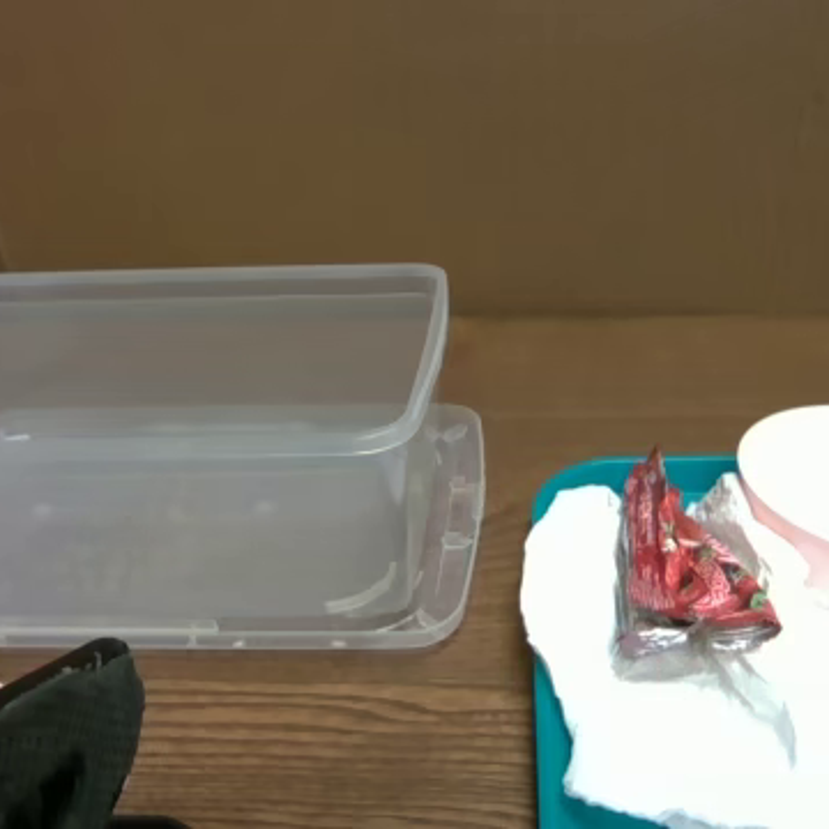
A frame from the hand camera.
Query: To head to the white napkin located at (691, 758), should the red snack wrapper located at (691, 597) move down or up in the image?
Result: down
Query: Name the horizontal side of the gripper, as seen in the picture, where the white napkin located at (691, 758) is.
Result: right
Query: How should the gripper move sideways to line up with the red snack wrapper located at (691, 597): to the left or to the right?
Result: right
